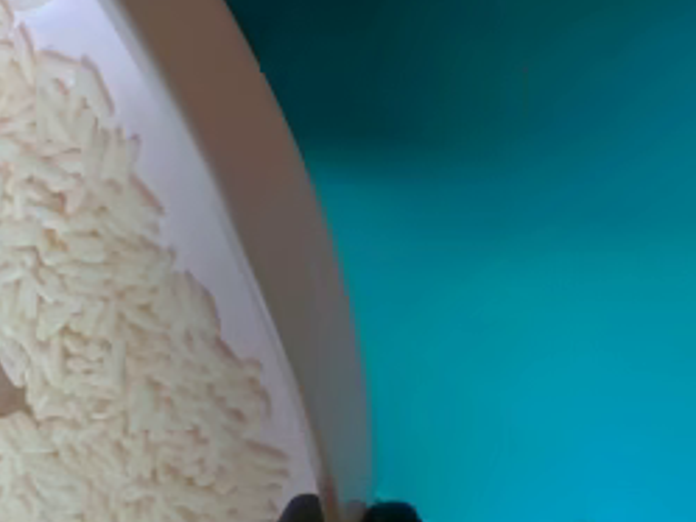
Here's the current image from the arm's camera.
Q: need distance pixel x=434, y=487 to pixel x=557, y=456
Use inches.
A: 1.6 in.
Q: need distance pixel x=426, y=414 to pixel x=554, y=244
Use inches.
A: 2.7 in.
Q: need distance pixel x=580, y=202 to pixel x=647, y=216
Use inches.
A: 0.6 in.
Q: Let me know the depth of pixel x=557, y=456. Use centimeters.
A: 25.4 cm.
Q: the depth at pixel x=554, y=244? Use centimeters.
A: 22.3 cm.
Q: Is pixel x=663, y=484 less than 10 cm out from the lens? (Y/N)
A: N.
